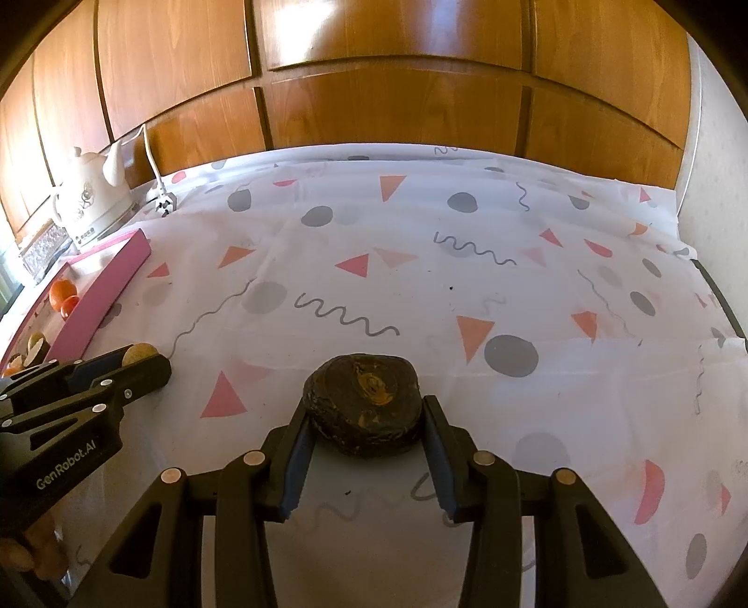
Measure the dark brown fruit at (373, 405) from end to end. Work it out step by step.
Physical span ≈ 4.5 cm
Edges: (305, 405), (422, 405)
Span in the image = 422 - 305 = 117 px
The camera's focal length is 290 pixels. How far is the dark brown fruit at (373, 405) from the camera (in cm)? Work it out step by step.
Distance = focal length × physical span / span in the image = 290 × 4.5 / 117 = 11.2 cm
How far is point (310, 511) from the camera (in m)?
0.093
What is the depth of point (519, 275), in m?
0.185
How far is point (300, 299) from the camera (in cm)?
17.8
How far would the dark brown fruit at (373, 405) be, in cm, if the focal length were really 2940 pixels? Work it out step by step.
Distance = focal length × physical span / span in the image = 2940 × 4.5 / 117 = 113.1 cm
